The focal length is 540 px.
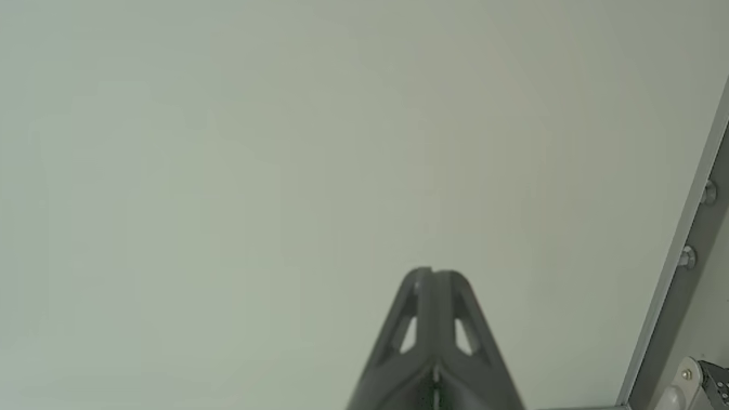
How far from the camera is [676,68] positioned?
0.582m

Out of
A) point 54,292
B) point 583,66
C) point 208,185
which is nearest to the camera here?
point 583,66

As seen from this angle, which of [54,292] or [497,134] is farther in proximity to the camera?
[54,292]

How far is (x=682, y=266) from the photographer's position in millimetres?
788

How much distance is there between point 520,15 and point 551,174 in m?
0.199

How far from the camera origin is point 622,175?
2.127 feet

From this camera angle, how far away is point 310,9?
570 mm

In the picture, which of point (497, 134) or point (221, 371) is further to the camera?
point (221, 371)

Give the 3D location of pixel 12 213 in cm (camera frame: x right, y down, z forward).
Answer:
(-42.3, 1.2, 67.6)

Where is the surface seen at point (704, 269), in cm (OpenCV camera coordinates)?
(50.9, 9.6, 73.9)

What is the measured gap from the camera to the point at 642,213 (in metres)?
0.674

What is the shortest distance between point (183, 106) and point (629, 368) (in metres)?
0.764

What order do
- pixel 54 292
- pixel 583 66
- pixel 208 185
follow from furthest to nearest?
1. pixel 54 292
2. pixel 208 185
3. pixel 583 66

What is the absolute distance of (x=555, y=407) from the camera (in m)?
0.858

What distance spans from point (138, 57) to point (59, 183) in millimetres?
188

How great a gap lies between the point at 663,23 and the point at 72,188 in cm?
70.1

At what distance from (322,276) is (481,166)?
0.262 meters

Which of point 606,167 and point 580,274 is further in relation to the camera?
point 580,274

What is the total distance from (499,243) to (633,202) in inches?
7.16

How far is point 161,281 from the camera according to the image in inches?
28.57

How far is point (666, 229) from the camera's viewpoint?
685 mm

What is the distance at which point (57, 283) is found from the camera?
727mm

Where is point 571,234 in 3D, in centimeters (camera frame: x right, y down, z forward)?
(28.0, 4.0, 69.2)
